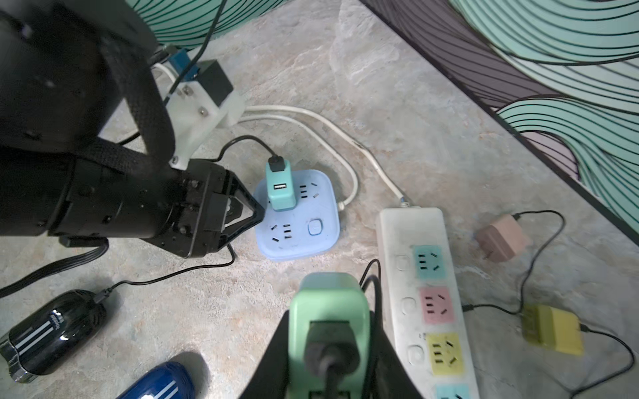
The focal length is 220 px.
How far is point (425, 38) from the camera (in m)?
0.417
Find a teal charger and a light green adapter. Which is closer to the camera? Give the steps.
Teal charger: at (280, 190), depth ≈ 22.1 cm
Light green adapter: at (329, 301), depth ≈ 7.2 cm
Depths: 7.2 < 22.1
Answer: light green adapter
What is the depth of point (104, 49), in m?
0.081
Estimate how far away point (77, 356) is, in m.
0.229
